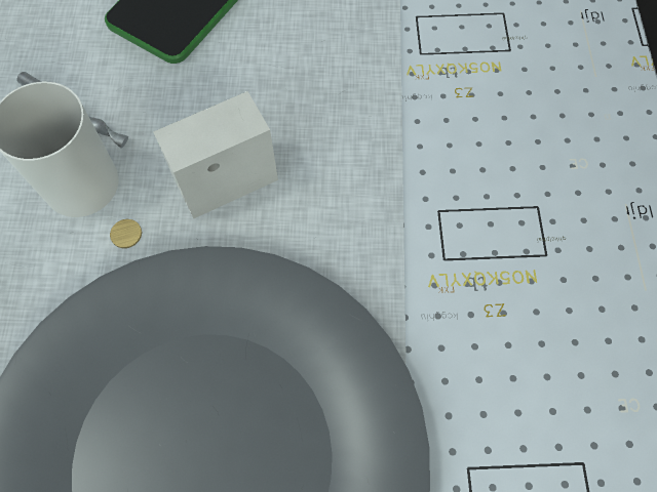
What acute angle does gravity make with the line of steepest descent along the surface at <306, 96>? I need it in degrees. 90
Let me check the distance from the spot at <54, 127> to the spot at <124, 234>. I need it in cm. 8
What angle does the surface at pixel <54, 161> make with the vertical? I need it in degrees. 1
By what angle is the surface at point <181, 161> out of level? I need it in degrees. 1
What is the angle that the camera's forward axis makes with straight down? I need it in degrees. 23
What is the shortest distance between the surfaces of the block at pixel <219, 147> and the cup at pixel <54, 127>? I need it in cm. 4
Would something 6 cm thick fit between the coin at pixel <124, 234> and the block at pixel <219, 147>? nope
